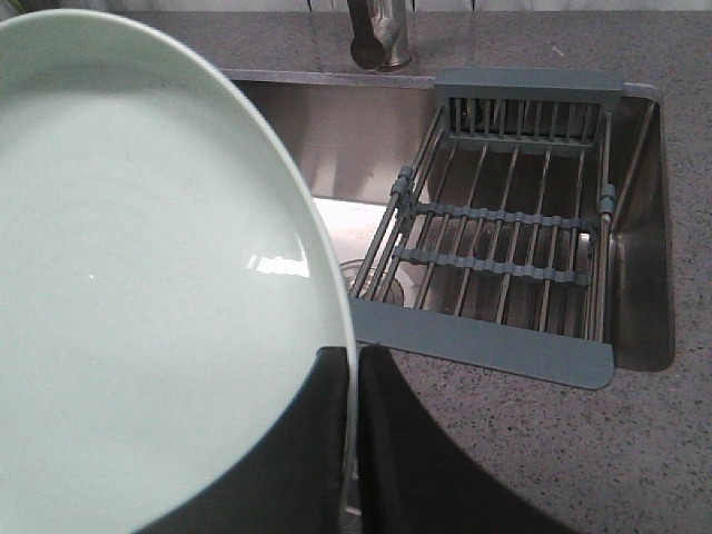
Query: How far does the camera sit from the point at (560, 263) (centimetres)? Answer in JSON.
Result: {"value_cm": 52.9}
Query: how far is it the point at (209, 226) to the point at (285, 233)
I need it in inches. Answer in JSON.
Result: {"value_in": 0.9}
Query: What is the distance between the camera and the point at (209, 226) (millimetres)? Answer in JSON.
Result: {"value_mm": 169}
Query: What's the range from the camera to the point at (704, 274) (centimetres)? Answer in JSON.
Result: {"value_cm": 38.6}
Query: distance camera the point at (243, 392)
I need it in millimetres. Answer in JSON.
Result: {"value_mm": 159}
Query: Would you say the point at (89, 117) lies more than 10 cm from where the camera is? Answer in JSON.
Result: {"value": true}
